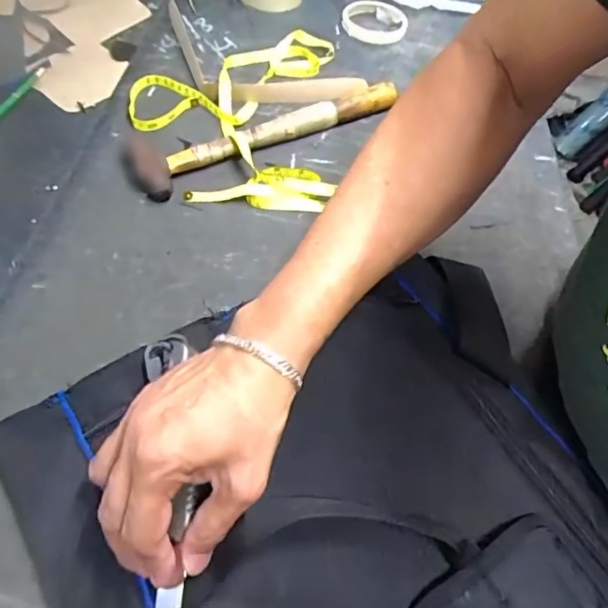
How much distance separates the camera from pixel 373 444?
1.141 feet

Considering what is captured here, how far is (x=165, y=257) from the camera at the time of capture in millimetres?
447

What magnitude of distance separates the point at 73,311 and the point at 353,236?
24.1 cm

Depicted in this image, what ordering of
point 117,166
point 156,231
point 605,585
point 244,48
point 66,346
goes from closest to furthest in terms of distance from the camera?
point 605,585 → point 66,346 → point 156,231 → point 117,166 → point 244,48

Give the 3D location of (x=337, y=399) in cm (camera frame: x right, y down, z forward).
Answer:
(2.4, 6.9, 35.9)

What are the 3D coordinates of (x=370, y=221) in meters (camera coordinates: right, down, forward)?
(0.040, -0.049, 0.298)

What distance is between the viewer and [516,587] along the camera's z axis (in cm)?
30.2

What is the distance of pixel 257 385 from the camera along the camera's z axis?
27.9cm

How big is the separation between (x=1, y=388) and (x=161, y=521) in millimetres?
187

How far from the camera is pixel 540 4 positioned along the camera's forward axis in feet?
0.845

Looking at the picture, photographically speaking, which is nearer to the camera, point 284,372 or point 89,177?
point 284,372

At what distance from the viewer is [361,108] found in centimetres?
56.1

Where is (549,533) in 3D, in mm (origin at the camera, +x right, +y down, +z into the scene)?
(155, 145, 317)

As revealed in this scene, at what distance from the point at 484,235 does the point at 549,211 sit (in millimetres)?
81

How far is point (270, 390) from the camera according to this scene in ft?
0.922

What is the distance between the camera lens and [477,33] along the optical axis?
286 millimetres

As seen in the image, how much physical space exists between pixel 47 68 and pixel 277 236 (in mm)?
413

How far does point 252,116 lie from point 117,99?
0.553 ft

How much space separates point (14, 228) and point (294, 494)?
1.187 feet

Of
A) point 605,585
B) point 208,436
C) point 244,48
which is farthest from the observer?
point 244,48

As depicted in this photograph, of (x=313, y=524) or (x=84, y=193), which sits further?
(x=84, y=193)

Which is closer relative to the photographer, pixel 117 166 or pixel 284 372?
pixel 284 372

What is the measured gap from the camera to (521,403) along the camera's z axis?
357 mm
